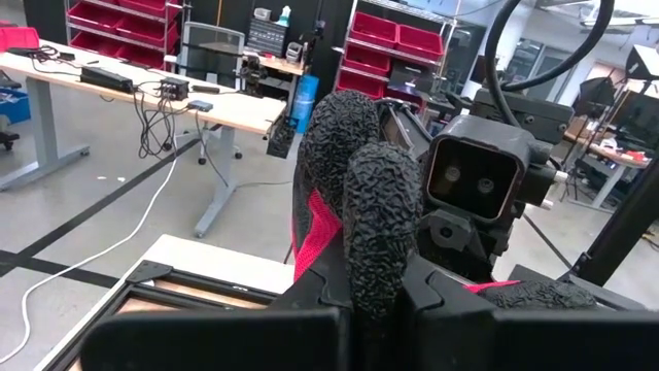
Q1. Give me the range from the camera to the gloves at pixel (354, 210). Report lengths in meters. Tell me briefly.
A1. The gloves at pixel (354, 210) sits about 0.07 m away.

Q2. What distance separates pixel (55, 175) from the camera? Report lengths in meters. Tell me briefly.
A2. The depth is 2.31 m.

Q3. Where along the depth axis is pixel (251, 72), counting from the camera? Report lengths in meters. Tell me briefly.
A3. Somewhere near 2.53 m.

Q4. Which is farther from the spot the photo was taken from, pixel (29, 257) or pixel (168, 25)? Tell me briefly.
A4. Pixel (168, 25).

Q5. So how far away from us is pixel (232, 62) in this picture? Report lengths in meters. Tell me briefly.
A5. Pixel (232, 62) sits about 2.83 m away.

